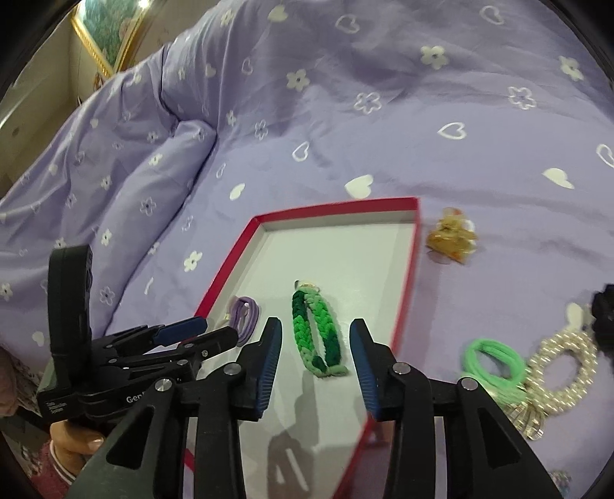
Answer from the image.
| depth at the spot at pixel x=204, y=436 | 4.8 centimeters |
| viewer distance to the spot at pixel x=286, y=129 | 39.3 centimeters |
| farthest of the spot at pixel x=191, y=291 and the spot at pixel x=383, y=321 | The spot at pixel x=191, y=291 |
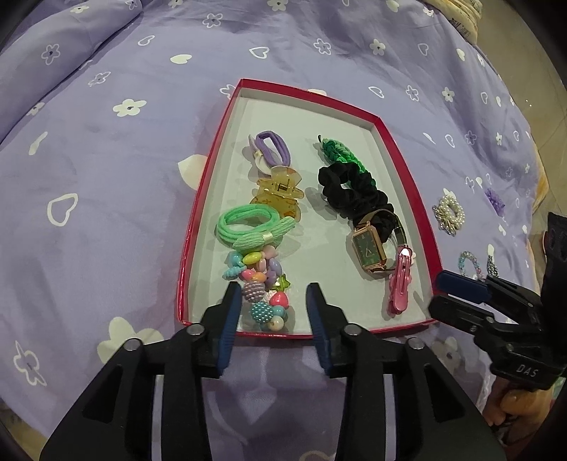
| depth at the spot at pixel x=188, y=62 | 25.5 centimeters |
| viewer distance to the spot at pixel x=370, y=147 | 26.6 centimeters |
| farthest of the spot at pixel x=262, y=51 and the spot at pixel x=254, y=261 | The spot at pixel x=262, y=51 |
